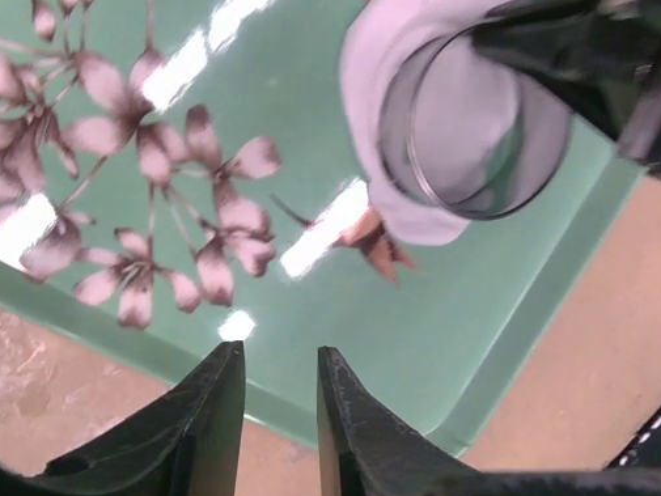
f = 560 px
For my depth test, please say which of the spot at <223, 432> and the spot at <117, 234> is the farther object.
The spot at <117, 234> is the farther one.
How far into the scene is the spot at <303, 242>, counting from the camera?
Looks like 10.1 inches.
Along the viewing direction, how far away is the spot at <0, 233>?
8.3 inches.
